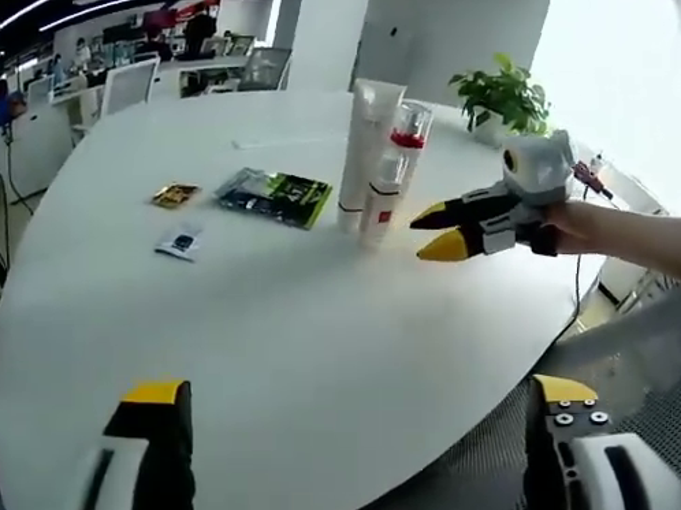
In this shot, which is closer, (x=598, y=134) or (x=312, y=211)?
(x=312, y=211)

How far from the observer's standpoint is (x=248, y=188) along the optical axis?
0.408 meters

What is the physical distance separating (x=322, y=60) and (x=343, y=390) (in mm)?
3047

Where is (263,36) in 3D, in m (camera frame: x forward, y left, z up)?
(4.529, 1.692, 4.465)

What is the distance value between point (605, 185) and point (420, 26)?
2.574 m

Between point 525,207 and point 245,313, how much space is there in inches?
11.69

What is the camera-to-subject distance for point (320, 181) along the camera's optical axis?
458 millimetres

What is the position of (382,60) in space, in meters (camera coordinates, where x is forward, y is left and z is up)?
(2.920, -0.465, 2.369)

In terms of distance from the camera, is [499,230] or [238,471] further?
[499,230]

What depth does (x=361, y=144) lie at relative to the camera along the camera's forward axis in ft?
0.949

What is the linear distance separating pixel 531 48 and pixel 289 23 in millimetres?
2262

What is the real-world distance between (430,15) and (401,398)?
11.287 feet

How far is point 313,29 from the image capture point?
2.153 metres

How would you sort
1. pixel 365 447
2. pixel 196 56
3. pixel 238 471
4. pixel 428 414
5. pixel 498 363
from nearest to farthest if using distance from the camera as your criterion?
pixel 238 471 < pixel 365 447 < pixel 428 414 < pixel 498 363 < pixel 196 56

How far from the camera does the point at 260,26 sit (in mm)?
4333

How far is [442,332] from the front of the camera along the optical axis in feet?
0.875

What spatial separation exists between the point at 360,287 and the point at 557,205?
0.228 m

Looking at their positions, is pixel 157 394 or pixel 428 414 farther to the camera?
pixel 428 414

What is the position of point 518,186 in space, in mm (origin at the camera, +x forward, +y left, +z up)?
(249, -181, 70)

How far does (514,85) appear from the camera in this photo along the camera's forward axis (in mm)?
741

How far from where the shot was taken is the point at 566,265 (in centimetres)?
39.6

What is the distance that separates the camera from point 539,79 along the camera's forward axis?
1.658m

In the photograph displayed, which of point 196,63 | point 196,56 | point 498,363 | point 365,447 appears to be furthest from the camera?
point 196,56
